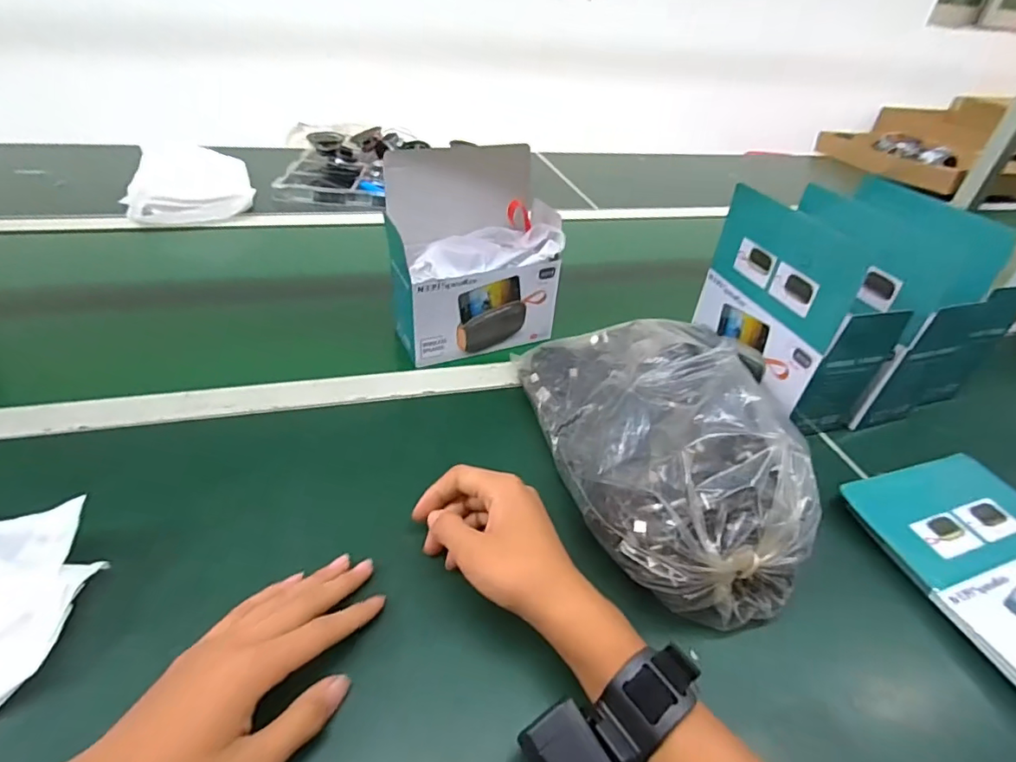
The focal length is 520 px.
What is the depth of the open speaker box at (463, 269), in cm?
56.9
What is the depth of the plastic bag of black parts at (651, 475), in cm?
43.1
